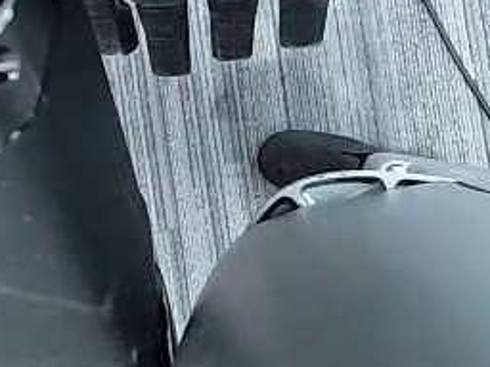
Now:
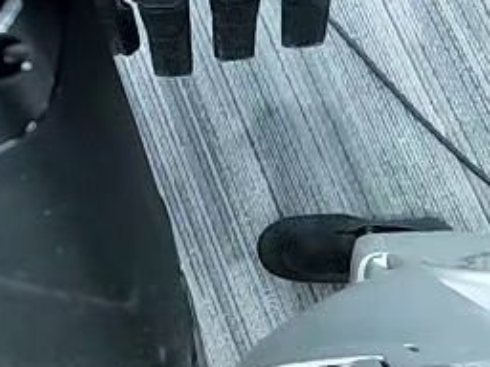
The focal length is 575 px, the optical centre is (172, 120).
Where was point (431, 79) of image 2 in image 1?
[477, 22]
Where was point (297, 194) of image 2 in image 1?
[310, 109]
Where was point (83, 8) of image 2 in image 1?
on the gripper
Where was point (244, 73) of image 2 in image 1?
out of view
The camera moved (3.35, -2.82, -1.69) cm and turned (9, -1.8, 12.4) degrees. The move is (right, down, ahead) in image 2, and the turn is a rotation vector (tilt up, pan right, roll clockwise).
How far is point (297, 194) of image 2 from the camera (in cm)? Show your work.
In image 1: (310, 109)
Lens distortion: small
Corrected for the turn = (310, 109) rotated by (-9, 1.8, -12.4) degrees = (334, 167)
Disparity in x = 334 - 297 = 37 px
Pixels from centre = 334 - 172 = 162 px
Depth = (focal length * move right - pixels from centre * move ahead) / disparity = (575 * 3.35 - 162 * (-1.69)) / 37 = (1926.25 - (-273.78)) / 37 = 2200.03 / 37 = 59.5 cm
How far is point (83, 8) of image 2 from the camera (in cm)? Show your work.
In image 1: it moves with the camera, so can't triangulate
Estimated depth ≈ 7.0 cm
